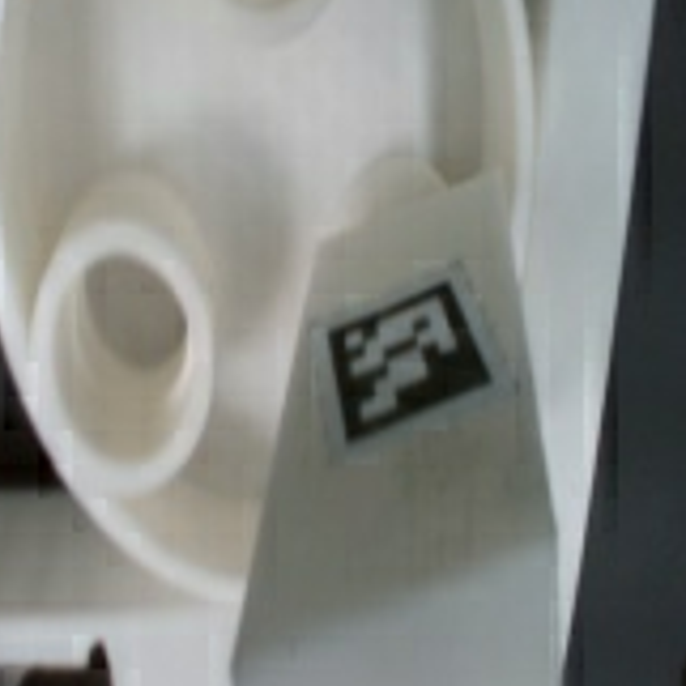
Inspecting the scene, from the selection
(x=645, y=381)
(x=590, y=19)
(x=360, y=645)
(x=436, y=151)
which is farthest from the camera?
(x=645, y=381)

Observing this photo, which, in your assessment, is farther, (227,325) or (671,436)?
(671,436)

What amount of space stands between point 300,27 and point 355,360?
53 millimetres

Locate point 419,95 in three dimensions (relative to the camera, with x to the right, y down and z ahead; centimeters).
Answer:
(1.7, -3.0, 14.6)

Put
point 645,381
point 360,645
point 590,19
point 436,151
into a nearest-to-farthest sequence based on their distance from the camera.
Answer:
1. point 360,645
2. point 590,19
3. point 436,151
4. point 645,381

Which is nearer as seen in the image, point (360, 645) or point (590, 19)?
point (360, 645)

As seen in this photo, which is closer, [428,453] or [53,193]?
[428,453]

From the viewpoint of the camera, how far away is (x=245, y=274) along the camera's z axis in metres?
0.149

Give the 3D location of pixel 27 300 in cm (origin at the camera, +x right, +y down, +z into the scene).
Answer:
(-5.9, -0.4, 12.8)

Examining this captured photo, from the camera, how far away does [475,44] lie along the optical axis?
14.4 cm

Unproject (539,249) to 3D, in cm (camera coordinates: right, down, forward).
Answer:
(3.9, -1.1, 13.5)

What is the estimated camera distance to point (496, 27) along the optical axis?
130mm

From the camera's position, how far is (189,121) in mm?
140

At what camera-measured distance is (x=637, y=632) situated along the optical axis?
0.657 ft

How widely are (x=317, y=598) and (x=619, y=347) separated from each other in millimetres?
129

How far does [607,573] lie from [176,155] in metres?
0.136

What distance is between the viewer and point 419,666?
74 millimetres

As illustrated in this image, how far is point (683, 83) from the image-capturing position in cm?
16.5

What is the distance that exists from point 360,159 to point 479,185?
3.0cm

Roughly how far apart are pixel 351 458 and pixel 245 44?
6.9 centimetres

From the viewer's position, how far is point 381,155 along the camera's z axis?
5.82 inches

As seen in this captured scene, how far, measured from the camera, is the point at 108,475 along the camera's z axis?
0.453 ft
